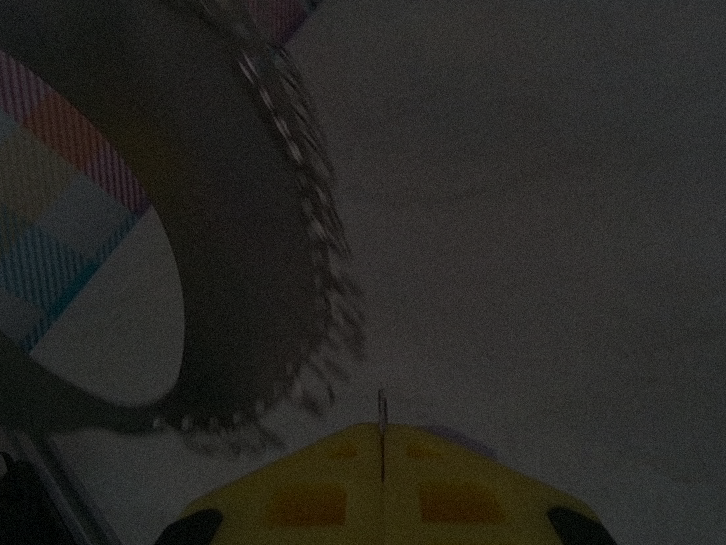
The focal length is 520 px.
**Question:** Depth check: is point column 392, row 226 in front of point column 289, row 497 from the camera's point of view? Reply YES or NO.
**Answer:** NO

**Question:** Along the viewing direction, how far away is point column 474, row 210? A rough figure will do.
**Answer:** approximately 0.42 m

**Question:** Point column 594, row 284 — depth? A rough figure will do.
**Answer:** approximately 0.34 m

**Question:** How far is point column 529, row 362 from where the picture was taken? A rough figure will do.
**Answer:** approximately 0.33 m

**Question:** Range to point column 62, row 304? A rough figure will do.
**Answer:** approximately 0.72 m

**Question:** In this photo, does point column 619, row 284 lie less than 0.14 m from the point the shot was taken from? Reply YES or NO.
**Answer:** NO

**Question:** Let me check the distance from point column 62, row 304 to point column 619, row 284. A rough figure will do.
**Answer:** approximately 0.69 m

